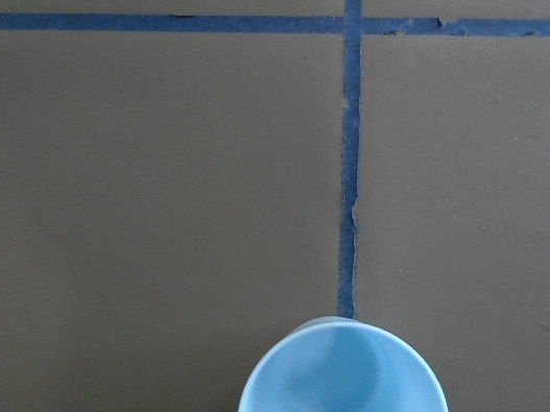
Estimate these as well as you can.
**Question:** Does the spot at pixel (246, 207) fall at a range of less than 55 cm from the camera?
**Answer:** yes

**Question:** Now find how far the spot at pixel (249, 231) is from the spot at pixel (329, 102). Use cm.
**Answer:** roughly 8.3 cm

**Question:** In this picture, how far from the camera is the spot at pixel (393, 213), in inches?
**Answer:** The depth is 10.2 in.

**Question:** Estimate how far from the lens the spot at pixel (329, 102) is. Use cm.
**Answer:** About 26.7 cm.

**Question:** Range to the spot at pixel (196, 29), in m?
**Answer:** Maybe 0.274 m.

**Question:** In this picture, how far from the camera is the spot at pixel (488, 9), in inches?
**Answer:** I'd say 10.5 in.

